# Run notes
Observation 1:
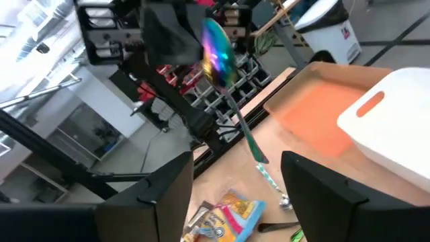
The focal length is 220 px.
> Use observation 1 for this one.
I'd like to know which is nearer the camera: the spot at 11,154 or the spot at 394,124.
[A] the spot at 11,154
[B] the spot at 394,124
B
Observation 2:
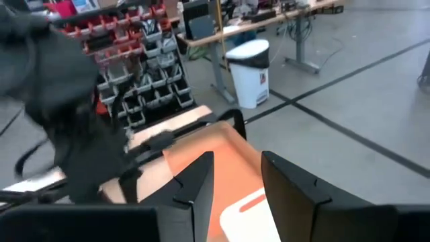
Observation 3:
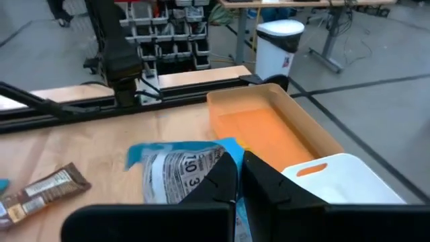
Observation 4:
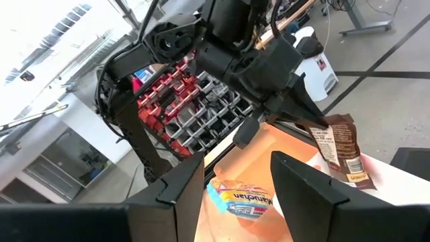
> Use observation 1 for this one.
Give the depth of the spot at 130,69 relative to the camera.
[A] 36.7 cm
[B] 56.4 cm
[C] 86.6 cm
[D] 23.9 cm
B
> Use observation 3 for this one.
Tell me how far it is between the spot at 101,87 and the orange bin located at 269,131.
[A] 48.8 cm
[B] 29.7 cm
A
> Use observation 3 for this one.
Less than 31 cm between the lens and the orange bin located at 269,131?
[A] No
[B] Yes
A
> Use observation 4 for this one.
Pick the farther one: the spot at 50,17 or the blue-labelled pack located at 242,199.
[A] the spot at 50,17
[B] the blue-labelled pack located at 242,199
A
